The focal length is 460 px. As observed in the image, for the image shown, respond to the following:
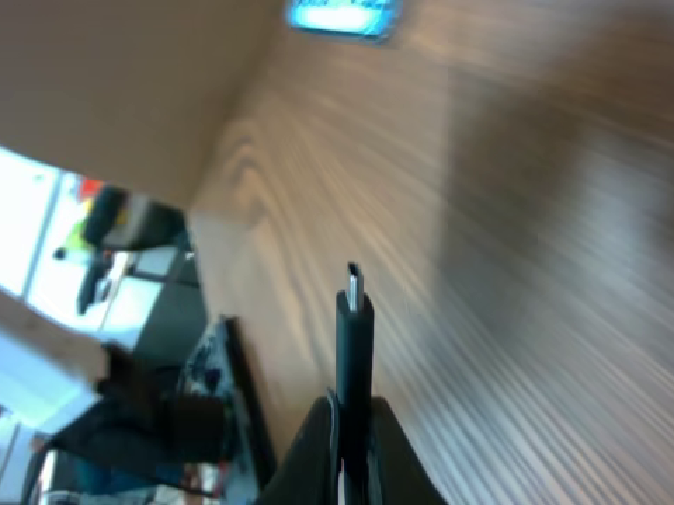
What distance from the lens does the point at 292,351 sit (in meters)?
0.431

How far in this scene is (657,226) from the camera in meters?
0.193

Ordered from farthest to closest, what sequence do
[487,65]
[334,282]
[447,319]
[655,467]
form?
[334,282], [487,65], [447,319], [655,467]

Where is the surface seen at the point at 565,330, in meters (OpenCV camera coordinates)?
(0.111, 0.038, 0.216)

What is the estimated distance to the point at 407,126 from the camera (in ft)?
1.195

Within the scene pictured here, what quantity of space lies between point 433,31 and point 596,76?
0.558ft

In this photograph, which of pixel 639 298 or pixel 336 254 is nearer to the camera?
pixel 639 298

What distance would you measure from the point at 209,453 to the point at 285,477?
0.395 metres

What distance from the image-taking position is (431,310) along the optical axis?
11.58 inches

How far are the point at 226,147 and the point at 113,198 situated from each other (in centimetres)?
120.5

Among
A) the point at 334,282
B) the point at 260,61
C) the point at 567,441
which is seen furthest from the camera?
the point at 260,61

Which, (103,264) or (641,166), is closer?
(641,166)

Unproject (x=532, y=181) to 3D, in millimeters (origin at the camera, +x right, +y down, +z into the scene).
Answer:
(111, -40, 252)

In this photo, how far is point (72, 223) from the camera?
233.3 centimetres

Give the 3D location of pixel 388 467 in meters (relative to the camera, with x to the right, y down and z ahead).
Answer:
(0.007, 0.030, 0.063)

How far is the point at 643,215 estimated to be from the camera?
0.198 meters

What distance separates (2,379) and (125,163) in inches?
22.00

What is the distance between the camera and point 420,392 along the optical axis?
28.6 centimetres

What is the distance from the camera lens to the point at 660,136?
201 mm

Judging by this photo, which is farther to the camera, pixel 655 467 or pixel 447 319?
pixel 447 319

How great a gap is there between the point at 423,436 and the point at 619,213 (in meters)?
0.167

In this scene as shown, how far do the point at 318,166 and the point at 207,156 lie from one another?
0.439 metres

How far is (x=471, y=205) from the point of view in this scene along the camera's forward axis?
11.33 inches
